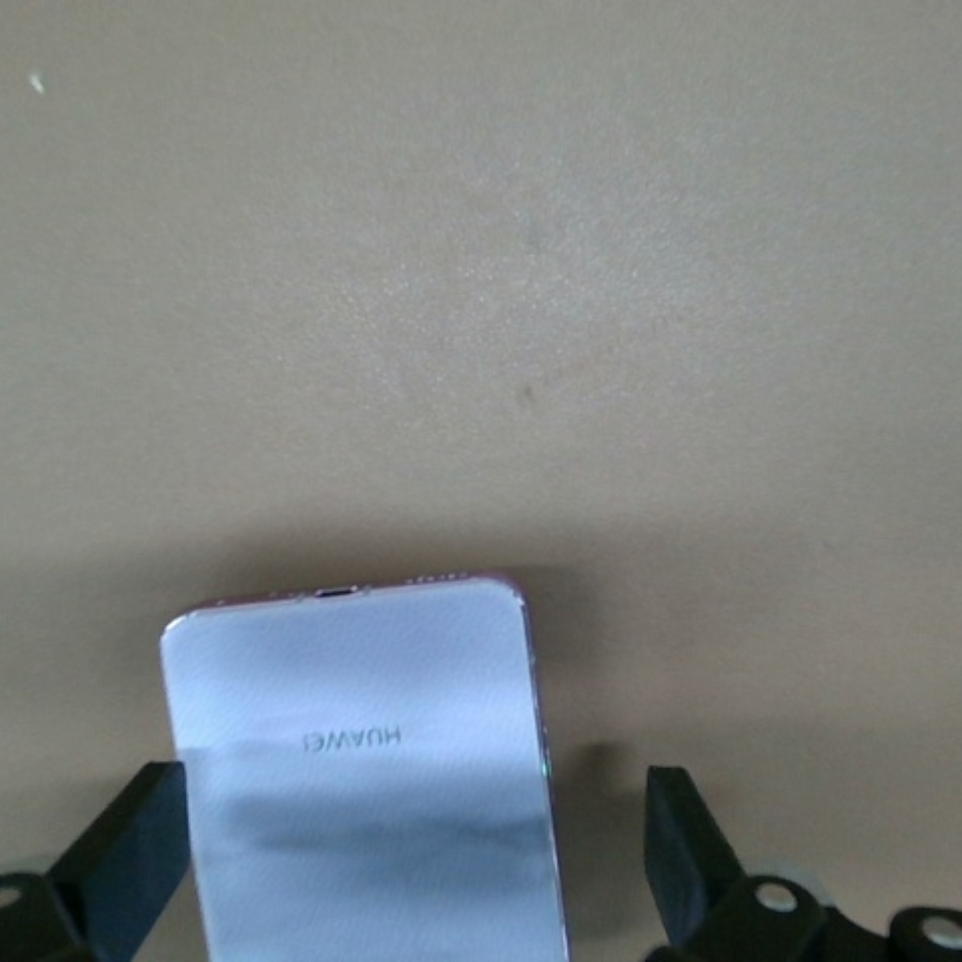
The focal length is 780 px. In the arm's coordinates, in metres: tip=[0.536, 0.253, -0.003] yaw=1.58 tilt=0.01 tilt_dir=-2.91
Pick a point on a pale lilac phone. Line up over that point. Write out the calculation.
Pale lilac phone: at (367, 772)
Spot straight below the gripper: (418, 783)
Gap right in the image ≈ -0.009 m
Gap up in the image ≈ 0.007 m
Image right, in the arm's axes = (cos(yaw), sin(yaw)) = (cos(1.58), sin(1.58)) = (-0.009, 1.000)
Image up, in the arm's axes = (-sin(yaw), cos(yaw)) = (-1.000, -0.009)
Move = gap right · image right + gap up · image up = -0.009 · (-0.009, 1.000) + 0.007 · (-1.000, -0.009) = (-0.007, -0.009) m
New position = tip + move = (0.536, 0.253) + (-0.007, -0.009) = (0.529, 0.244) m
Length of the move = √((-0.007)² + (-0.009)²) = 0.011 m
Already lined up (within 0.02 m)? 0.011 < 0.02, so yes
